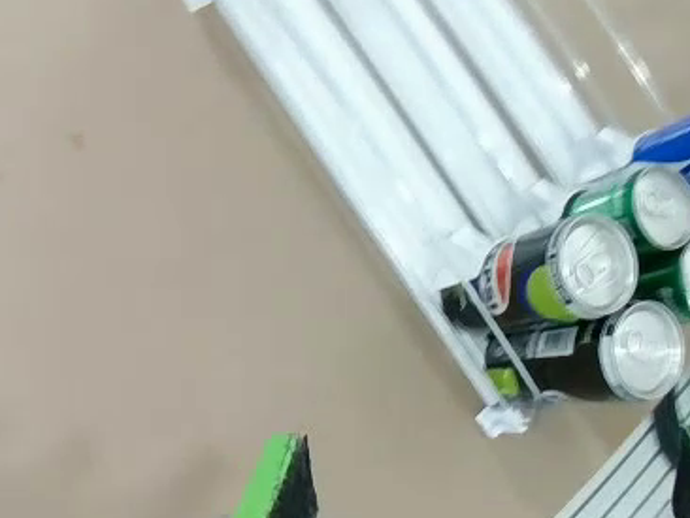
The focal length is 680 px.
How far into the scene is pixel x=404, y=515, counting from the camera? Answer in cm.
43.8 centimeters

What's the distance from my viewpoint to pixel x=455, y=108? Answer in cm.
48.8 centimeters

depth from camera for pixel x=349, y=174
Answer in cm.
45.2 centimeters

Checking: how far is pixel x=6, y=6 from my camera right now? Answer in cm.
39.9 centimeters

